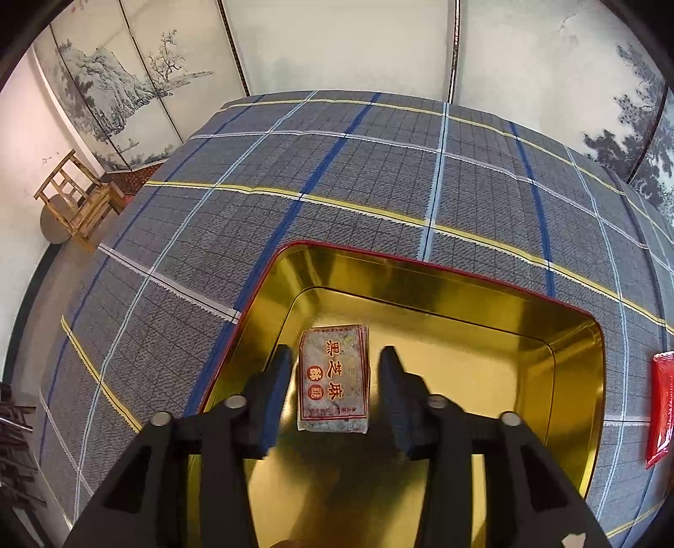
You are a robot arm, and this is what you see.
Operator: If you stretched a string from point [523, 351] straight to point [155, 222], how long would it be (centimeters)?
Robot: 34.0 cm.
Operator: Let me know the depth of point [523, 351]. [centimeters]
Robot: 12.5 cm.
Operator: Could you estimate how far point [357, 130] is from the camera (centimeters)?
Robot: 25.6 cm.
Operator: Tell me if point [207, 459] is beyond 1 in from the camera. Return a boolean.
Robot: True
